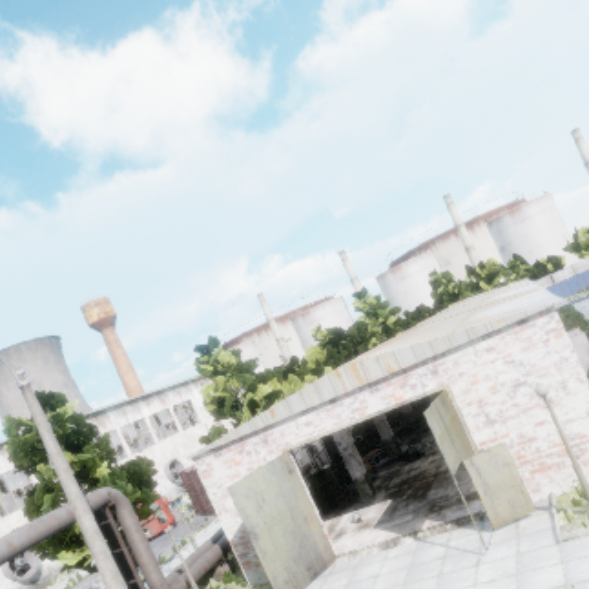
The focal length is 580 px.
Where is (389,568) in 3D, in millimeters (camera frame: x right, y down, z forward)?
(2714, 7913, 15740)

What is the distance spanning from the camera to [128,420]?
164ft

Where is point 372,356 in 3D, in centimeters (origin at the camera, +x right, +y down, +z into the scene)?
(238, 203, 1757)

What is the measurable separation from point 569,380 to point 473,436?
10.00 ft

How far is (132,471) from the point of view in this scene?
21.5 meters

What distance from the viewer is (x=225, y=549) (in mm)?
21825

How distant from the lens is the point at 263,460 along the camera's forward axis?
61.9 feet

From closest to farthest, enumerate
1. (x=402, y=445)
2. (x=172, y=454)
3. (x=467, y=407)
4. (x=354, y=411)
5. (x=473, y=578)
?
1. (x=473, y=578)
2. (x=467, y=407)
3. (x=354, y=411)
4. (x=402, y=445)
5. (x=172, y=454)

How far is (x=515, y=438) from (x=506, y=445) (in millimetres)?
1048

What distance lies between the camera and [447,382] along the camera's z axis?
54.9 ft

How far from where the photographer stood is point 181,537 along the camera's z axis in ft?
109

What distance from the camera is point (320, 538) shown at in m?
17.9

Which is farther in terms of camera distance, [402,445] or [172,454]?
[172,454]

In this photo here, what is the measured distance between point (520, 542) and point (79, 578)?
29226mm

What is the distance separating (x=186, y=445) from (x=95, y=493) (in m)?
38.6

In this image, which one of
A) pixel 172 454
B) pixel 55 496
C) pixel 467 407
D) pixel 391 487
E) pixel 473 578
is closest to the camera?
pixel 473 578

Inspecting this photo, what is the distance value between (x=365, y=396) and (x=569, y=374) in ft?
18.8

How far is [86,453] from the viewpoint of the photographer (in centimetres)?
1985

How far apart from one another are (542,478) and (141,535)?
12699mm

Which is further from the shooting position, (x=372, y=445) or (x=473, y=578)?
(x=372, y=445)

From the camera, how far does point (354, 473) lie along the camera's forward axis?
76.9ft

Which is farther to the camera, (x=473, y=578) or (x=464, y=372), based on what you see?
(x=464, y=372)

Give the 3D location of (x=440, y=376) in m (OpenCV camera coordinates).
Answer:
(4.26, 2.53, 16.81)
